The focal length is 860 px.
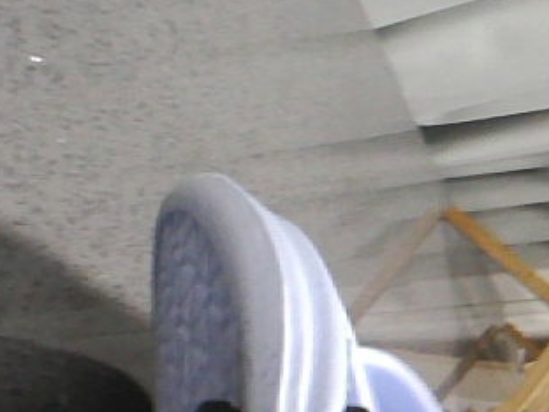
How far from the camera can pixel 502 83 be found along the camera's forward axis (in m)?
0.890

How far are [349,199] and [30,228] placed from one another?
1.251 feet

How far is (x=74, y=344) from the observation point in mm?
294

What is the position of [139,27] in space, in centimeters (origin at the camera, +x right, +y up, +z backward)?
(-5.6, 7.5, -36.5)

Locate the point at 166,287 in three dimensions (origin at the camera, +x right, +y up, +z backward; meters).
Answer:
(-0.022, -0.016, -0.172)

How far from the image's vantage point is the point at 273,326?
114mm

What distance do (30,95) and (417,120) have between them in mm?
727

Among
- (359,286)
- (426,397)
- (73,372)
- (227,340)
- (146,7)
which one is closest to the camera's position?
(227,340)

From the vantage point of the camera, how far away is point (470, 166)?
1.068 metres

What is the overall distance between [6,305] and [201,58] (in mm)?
192

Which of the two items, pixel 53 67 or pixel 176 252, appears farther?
pixel 53 67

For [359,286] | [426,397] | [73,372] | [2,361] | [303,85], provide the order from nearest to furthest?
[426,397]
[2,361]
[73,372]
[303,85]
[359,286]

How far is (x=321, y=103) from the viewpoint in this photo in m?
0.599

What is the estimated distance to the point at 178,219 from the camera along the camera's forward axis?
160 mm

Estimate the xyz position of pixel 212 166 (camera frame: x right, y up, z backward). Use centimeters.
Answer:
(-3.0, 1.9, -41.6)

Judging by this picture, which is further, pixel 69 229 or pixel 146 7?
pixel 146 7

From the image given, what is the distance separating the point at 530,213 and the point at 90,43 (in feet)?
3.164

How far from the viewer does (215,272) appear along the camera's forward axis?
0.133m

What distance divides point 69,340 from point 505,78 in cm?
68.4

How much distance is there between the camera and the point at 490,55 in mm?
843

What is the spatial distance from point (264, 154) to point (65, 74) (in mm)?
190

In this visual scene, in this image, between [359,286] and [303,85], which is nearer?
[303,85]

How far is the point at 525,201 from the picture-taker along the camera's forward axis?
1.158m
